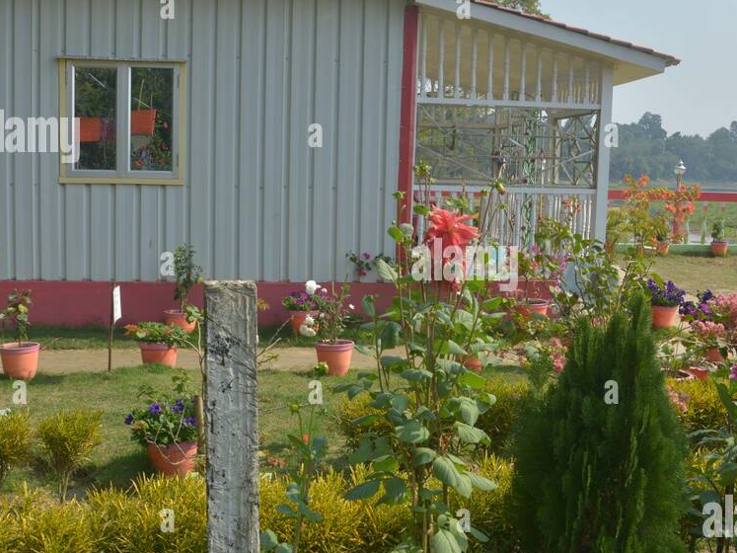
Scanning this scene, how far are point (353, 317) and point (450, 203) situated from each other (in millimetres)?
7074

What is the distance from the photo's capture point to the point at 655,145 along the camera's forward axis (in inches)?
2037

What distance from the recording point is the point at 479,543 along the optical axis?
13.3 ft

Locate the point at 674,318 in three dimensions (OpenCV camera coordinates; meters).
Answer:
(3.30, 0.45, 10.98)

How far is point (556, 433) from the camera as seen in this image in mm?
3696

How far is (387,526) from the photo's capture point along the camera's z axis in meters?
4.05

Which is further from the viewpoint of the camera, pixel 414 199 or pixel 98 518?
pixel 414 199

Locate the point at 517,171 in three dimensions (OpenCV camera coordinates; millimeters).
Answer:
(2328, -1641, 16136)

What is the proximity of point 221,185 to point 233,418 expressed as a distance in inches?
319

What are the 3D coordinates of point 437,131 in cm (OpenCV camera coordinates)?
(115, -239, 1724)

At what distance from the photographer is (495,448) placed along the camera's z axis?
623 centimetres

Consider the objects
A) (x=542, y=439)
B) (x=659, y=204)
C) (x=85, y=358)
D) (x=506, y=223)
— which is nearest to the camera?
(x=542, y=439)

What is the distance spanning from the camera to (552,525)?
365 cm

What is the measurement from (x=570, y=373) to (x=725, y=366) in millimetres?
1182

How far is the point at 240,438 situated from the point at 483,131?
47.1 ft

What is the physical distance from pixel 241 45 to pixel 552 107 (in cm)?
337

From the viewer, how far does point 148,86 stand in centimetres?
1112

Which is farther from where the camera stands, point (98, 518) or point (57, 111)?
point (57, 111)

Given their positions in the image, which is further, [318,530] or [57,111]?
[57,111]

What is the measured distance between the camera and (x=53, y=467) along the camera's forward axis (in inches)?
241

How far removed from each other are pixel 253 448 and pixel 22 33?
8.88 meters

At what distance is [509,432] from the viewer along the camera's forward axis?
20.2 ft

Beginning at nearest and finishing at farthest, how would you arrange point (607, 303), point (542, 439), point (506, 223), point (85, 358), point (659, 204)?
point (542, 439)
point (607, 303)
point (85, 358)
point (506, 223)
point (659, 204)
